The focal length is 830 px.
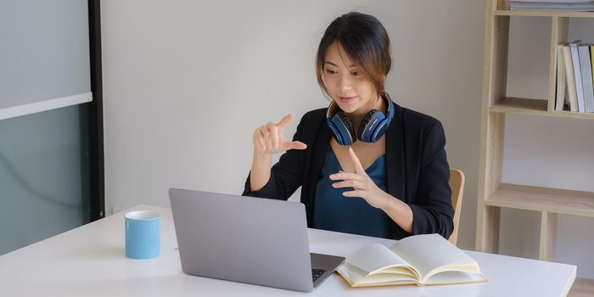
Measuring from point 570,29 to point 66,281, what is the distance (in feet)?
6.73

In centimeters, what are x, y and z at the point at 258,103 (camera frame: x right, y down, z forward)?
(-17, -20, 365)

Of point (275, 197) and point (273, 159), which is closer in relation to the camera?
point (275, 197)

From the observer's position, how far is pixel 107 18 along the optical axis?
3.93m

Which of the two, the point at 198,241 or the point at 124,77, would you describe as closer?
the point at 198,241

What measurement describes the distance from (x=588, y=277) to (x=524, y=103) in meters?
0.73

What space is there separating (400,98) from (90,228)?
5.13ft

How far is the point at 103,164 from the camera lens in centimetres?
407

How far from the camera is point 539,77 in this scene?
3.09 meters

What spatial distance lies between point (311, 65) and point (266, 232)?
185cm

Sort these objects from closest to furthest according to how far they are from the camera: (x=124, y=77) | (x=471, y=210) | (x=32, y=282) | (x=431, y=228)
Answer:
1. (x=32, y=282)
2. (x=431, y=228)
3. (x=471, y=210)
4. (x=124, y=77)

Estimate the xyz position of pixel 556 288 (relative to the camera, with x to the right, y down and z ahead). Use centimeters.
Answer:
(56, 31, 179)

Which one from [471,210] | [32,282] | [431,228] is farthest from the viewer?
[471,210]

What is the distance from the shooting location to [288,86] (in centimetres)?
357

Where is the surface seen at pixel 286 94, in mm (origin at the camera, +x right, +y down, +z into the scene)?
(-46, -233, 3576)

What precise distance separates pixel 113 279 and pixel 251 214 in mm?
352

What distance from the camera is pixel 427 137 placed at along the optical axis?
232cm

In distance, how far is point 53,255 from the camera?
1979mm

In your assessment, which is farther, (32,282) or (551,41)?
(551,41)

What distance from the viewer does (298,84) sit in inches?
140

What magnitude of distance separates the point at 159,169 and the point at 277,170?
162cm

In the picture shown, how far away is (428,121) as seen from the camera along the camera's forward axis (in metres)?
2.35

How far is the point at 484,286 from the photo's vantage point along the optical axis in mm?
1795
